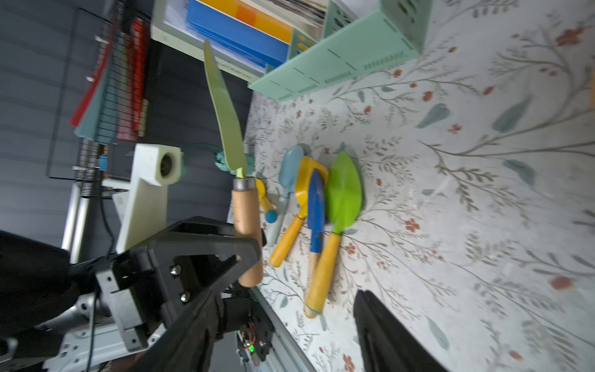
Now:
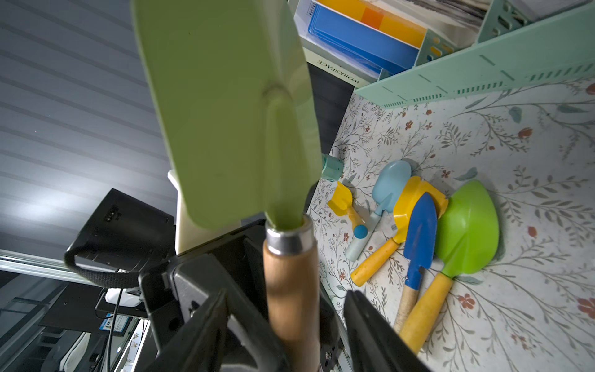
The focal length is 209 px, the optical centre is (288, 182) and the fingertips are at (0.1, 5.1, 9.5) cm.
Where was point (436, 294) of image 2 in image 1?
[330, 250]
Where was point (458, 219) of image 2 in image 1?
[337, 185]
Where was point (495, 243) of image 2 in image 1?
[360, 197]
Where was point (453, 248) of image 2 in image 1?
[338, 209]
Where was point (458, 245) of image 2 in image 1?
[340, 206]
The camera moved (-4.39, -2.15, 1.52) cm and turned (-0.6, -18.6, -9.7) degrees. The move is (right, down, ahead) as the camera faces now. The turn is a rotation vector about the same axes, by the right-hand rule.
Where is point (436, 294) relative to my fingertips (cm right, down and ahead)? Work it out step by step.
In image 1: (330, 250)
Lens distortion: small
With the camera's turn undone = (330, 250) rotated by (0.6, 18.6, 9.7) degrees = (394, 269)
Parallax in x = 394 - 436 = -42 px
Pixels from centre = 394 - 288 = 106 px
Depth = (focal length * move right - pixels from centre * move ahead) / parallax = (209 * (-4.39) - 106 * 1.52) / (-42) = (-917.51 - 161.12) / (-42) = -1078.63 / (-42) = 25.7 cm
Right of the camera ~ 18.4 cm
Down from the camera ~ 12.9 cm
From the fingertips = (right, down, depth) - fingertips = (18.4, 12.9, 25.7) - (0.1, 5.1, 9.5) = (18.3, 7.8, 16.2) cm
Between the fingers? no
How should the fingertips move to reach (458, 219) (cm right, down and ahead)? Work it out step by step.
In image 1: (337, 185)
Lens distortion: small
With the camera's turn undone = (337, 185) rotated by (0.6, 18.6, 9.7) degrees = (416, 199)
Parallax in x = 416 - 458 = -42 px
Pixels from centre = 416 - 288 = 128 px
Depth = (focal length * move right - pixels from centre * move ahead) / parallax = (209 * (-4.39) - 128 * 1.52) / (-42) = (-917.51 - 194.56) / (-42) = -1112.07 / (-42) = 26.5 cm
Right of the camera ~ 21.8 cm
Down from the camera ~ 4.5 cm
From the fingertips = (right, down, depth) - fingertips = (21.8, 4.5, 26.5) - (0.1, 5.1, 9.5) = (21.7, -0.6, 17.0) cm
Between the fingers? no
